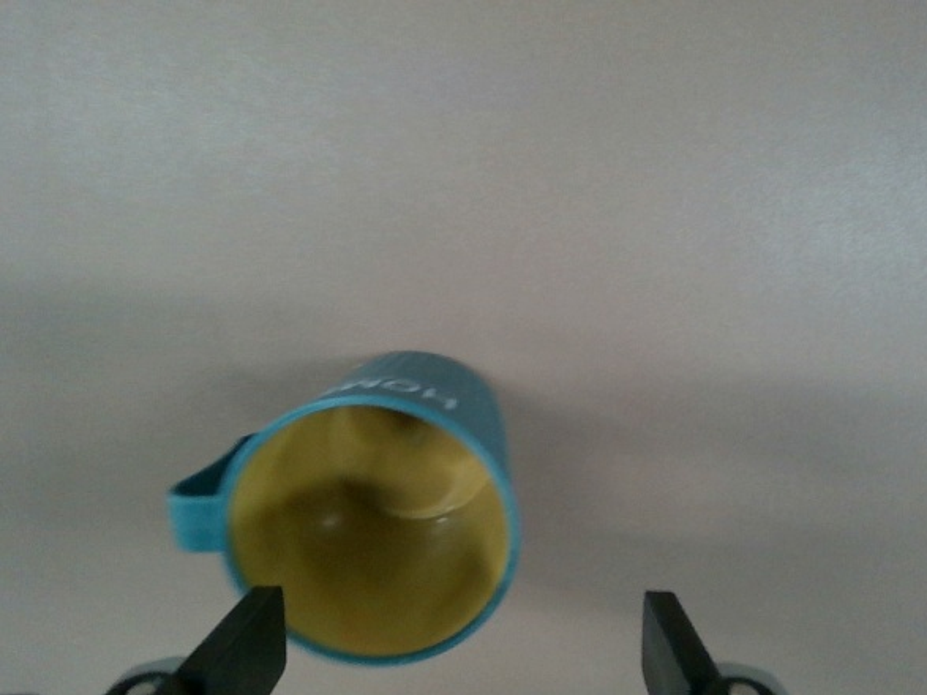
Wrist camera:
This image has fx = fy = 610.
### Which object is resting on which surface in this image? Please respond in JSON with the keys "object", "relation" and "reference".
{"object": "mug", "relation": "on", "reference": "light greyish surface"}

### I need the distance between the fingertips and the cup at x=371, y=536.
Approximately 95 millimetres.

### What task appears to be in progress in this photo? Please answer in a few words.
Reaching for a mug

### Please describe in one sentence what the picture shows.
A blue mug with a yellow interior and white lettering stands on a plain, light greyish surface, with two black gripper fingers visible at the bottom edge of the view.

